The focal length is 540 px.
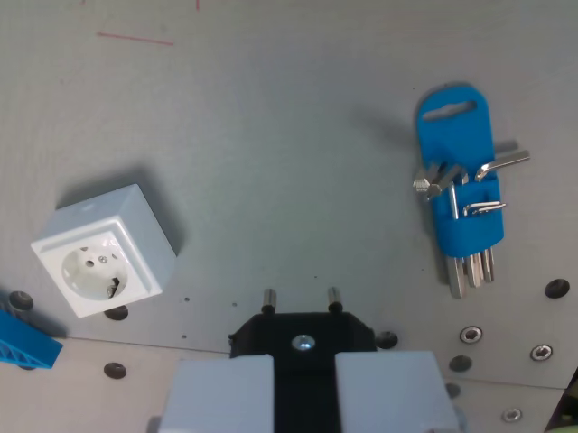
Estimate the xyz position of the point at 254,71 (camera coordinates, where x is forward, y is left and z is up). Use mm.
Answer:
(335, 21, 93)

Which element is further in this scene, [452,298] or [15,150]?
[452,298]

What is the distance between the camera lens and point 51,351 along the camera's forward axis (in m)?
0.417

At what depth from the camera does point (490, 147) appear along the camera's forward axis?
0.353 m

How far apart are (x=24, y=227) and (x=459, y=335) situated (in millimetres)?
334

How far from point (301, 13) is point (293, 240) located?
15.2cm

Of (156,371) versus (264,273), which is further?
(156,371)

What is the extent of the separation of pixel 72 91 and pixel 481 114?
25.7 centimetres

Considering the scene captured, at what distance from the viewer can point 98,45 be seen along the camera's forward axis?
329mm

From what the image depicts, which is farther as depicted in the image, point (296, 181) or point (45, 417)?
point (45, 417)

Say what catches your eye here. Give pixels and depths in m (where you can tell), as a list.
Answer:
- black plug (302, 332)
- white socket (102, 251): 0.354 m

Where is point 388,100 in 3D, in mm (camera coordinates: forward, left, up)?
(344, -63, 77)

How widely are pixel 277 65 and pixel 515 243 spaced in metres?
0.212

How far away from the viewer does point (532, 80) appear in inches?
13.45

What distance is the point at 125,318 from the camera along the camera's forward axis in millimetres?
423

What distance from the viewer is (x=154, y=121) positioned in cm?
34.9

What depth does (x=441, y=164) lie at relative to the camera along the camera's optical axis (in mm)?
335

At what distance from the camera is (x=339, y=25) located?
325 millimetres
